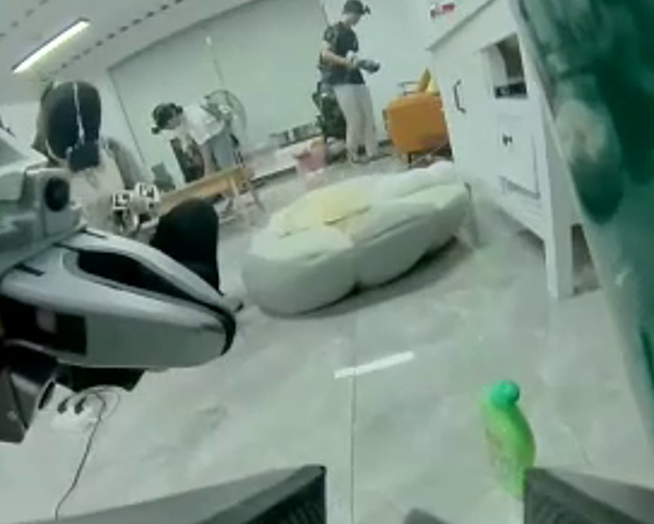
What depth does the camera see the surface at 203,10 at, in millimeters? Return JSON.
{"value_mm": 4246}
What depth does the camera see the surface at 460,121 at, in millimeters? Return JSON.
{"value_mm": 1235}
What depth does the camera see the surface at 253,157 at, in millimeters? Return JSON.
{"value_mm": 5093}
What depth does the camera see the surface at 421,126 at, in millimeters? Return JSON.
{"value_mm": 2543}
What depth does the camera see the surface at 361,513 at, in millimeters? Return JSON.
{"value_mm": 510}
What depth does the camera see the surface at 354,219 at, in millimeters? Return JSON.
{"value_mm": 1169}
